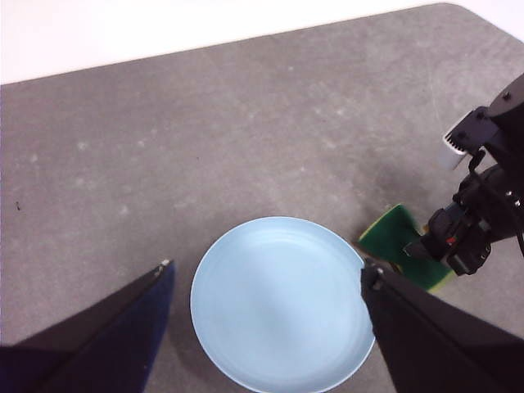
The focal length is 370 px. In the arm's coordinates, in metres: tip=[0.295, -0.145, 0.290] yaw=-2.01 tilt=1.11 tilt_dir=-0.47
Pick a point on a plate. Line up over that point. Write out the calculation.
Plate: pixel (281, 317)
Where the gripper would land: below the picture
Offset right in the picture: about 0.031 m
Offset up in the picture: about 0.111 m
Picture right, in the arm's axes = (cos(yaw), sin(yaw)) = (cos(-2.01), sin(-2.01)) = (-0.425, -0.905)
Picture up, in the arm's axes = (-sin(yaw), cos(yaw)) = (0.905, -0.425)
Move = offset right * picture right + offset up * picture up = 0.031 * (-0.425, -0.905) + 0.111 * (0.905, -0.425) = (0.087, -0.075) m
Goal = tip + move = (0.295, -0.145) + (0.087, -0.075) = (0.382, -0.220) m
Length of the move = sqrt(0.087^2 + (-0.075)^2) = 0.115 m
Lined up to begin with (within 0.02 m)? 0.115 >= 0.02, so no
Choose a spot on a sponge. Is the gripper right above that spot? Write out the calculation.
Sponge: pixel (385, 241)
Where the gripper would land: below the picture
Offset right in the picture: about 0.162 m
Offset up in the picture: about 0.206 m
Picture right, in the arm's axes = (cos(yaw), sin(yaw)) = (cos(-2.01), sin(-2.01)) = (-0.425, -0.905)
Picture up, in the arm's axes = (-sin(yaw), cos(yaw)) = (0.905, -0.425)
Move = offset right * picture right + offset up * picture up = 0.162 * (-0.425, -0.905) + 0.206 * (0.905, -0.425) = (0.118, -0.234) m
Goal = tip + move = (0.295, -0.145) + (0.118, -0.234) = (0.413, -0.379) m
Length of the move = sqrt(0.118^2 + (-0.234)^2) = 0.262 m
Lined up (within 0.02 m)? 0.262 >= 0.02, so no
